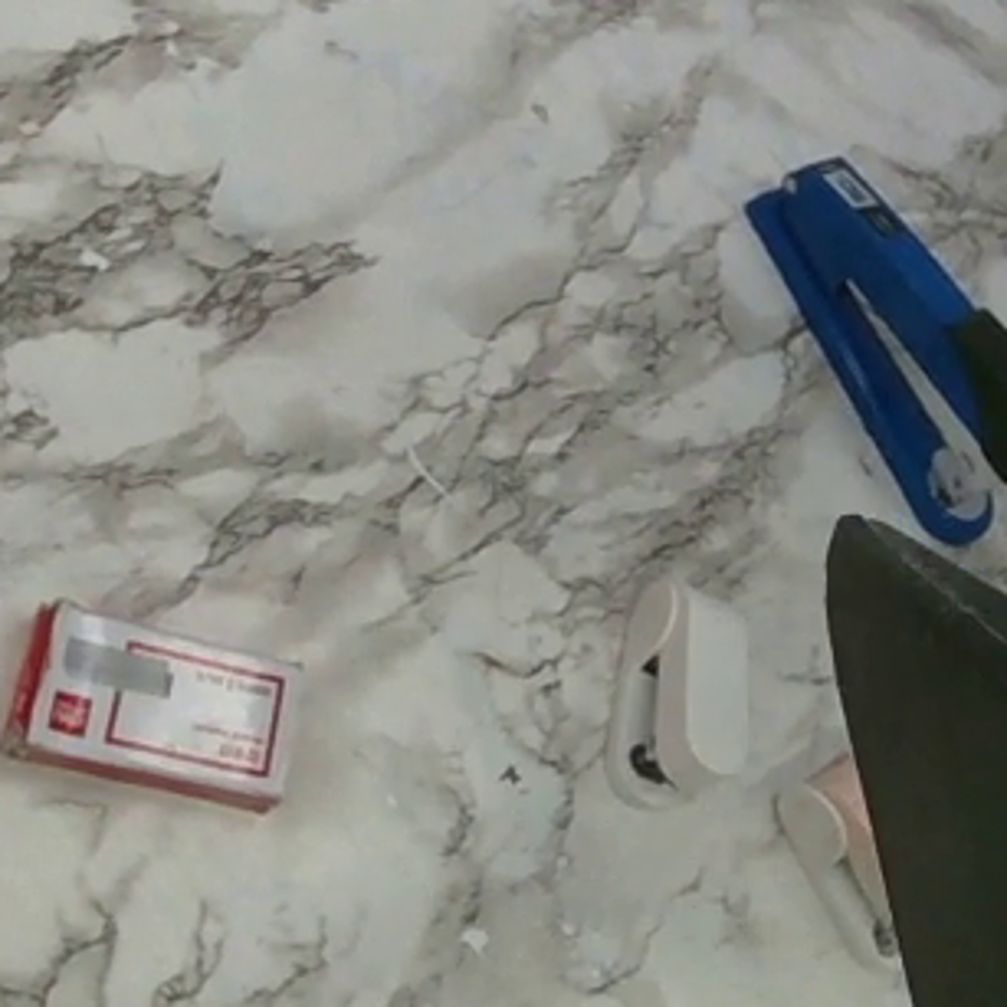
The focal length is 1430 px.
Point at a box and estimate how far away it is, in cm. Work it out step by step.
Position in the image: (152, 706)
Opposite edges: (21, 677), (286, 738)
Size in the image = √((286 - 21)² + (738 - 677)²) = 272 px
Physical size ≈ 6.9 cm
Distance = focal length × physical size / size in the image = 1430 × 6.9 / 272 = 36.3 cm
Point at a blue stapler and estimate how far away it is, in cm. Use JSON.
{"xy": [857, 264], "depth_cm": 52.5}
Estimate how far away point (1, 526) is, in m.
0.378
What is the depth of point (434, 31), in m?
0.524
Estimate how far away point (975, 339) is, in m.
0.502
